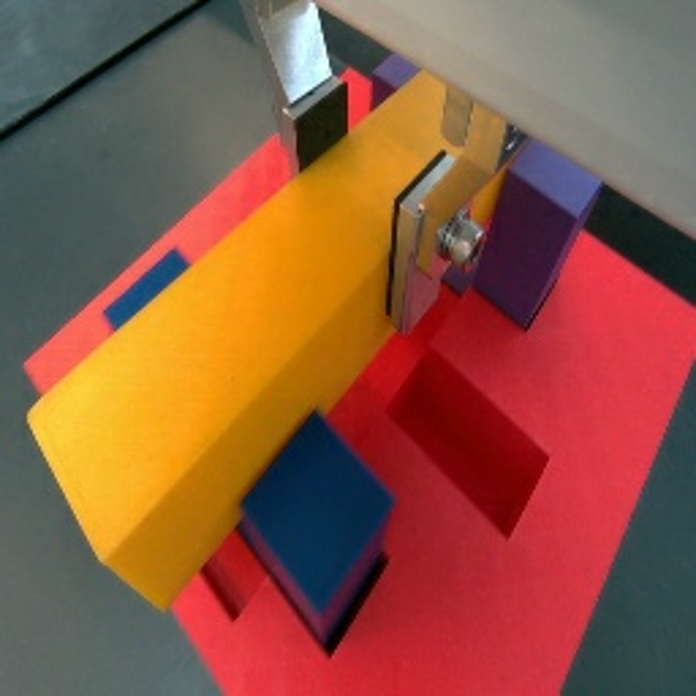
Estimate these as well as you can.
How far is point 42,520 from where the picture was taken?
approximately 21.8 cm
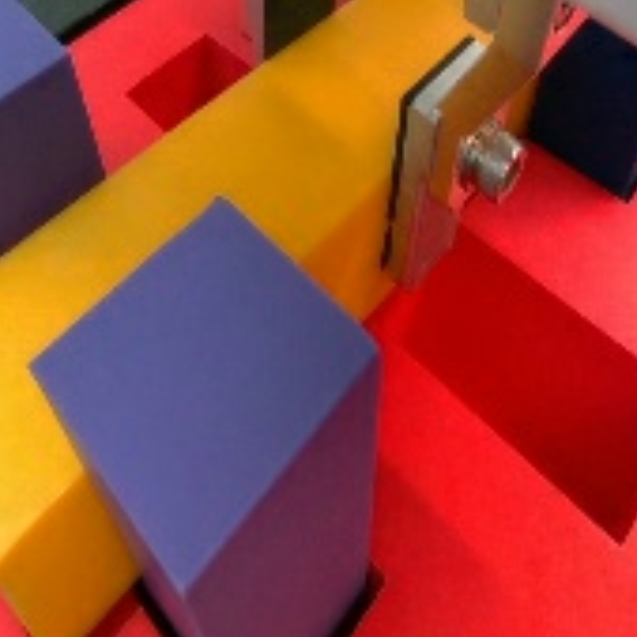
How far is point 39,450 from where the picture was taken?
approximately 8.3 cm
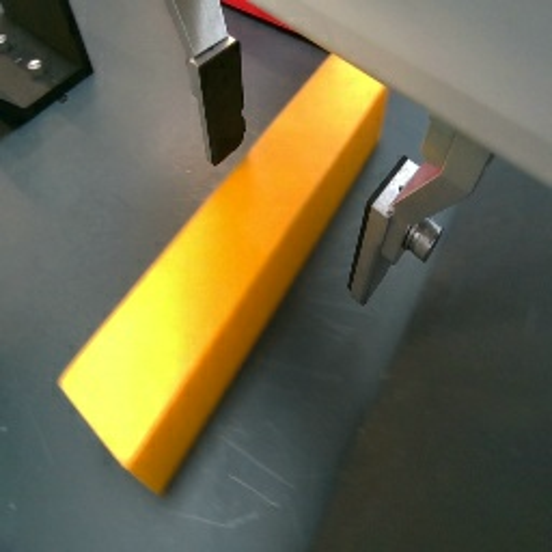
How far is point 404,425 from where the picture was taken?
approximately 12.3 cm
